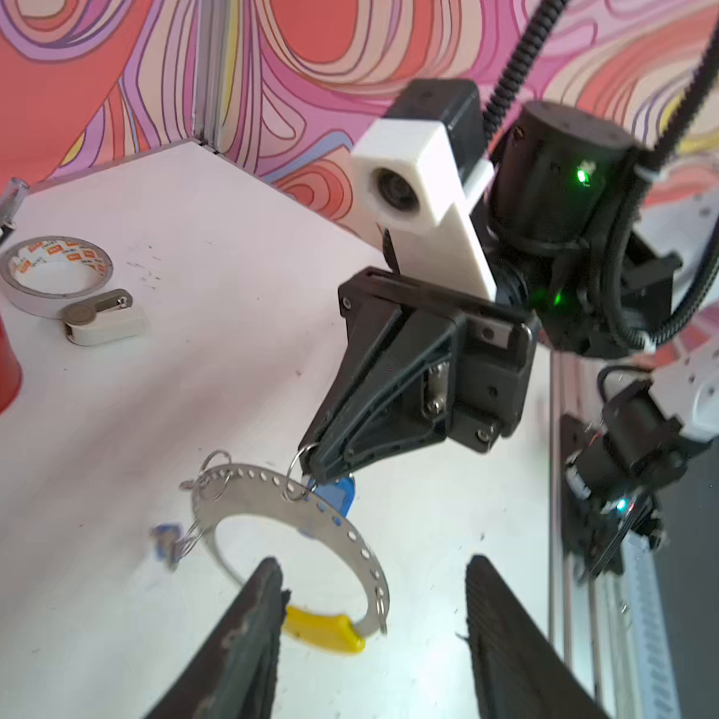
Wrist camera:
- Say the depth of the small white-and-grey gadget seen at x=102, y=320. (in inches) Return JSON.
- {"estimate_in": 14.9}
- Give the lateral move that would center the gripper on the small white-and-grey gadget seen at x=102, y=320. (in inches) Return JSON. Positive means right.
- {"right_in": -9.9}
